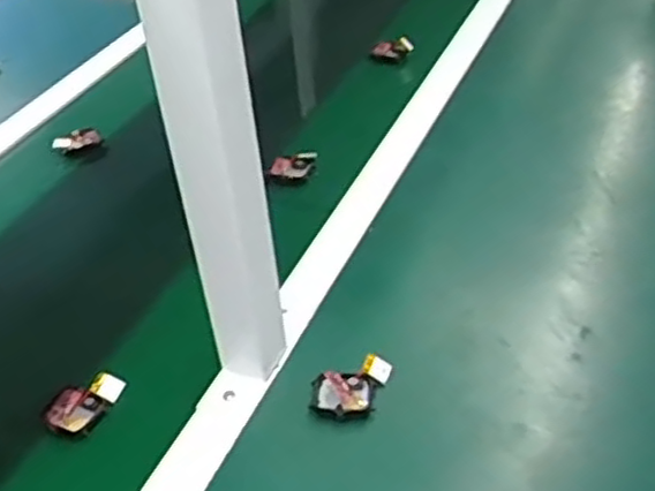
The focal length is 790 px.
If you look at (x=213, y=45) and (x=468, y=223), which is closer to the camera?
(x=213, y=45)

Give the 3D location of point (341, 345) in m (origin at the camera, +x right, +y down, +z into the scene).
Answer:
(0.011, 0.077, 0.613)

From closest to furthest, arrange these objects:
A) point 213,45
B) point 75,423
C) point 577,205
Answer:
point 213,45 < point 75,423 < point 577,205

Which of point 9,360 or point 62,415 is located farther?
point 9,360

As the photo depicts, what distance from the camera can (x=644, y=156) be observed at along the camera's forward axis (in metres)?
0.78

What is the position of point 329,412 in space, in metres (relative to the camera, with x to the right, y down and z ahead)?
(0.001, 0.119, 0.566)

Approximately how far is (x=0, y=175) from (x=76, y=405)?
355mm

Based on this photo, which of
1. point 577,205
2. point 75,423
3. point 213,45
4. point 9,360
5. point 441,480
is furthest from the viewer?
point 9,360

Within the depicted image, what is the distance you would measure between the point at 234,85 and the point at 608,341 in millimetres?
346

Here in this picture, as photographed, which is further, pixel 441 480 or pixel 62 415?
pixel 62 415

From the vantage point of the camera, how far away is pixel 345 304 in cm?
64.4

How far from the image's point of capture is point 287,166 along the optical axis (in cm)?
79.9

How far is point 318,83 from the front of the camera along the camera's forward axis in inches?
57.47

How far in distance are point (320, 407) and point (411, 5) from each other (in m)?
0.79

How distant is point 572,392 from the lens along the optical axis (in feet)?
1.88

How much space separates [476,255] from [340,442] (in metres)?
0.21

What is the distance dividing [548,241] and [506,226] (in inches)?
1.55

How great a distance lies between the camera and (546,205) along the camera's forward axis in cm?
70.8

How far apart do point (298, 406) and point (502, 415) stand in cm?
14.6

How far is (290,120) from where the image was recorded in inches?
69.12

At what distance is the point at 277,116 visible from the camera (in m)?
1.74

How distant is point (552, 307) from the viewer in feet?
2.09

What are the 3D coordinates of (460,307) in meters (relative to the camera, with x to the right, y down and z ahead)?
(0.108, 0.050, 0.643)
